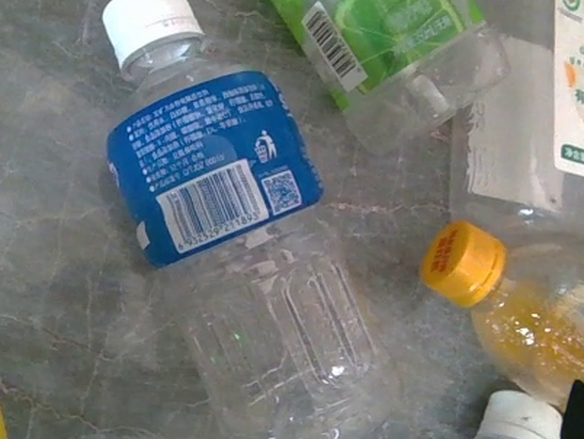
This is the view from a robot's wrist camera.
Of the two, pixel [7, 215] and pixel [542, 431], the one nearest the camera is pixel [7, 215].
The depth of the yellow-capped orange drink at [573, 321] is 22 centimetres.
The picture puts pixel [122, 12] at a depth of 18 centimetres.
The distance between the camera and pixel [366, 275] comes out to 25 centimetres.
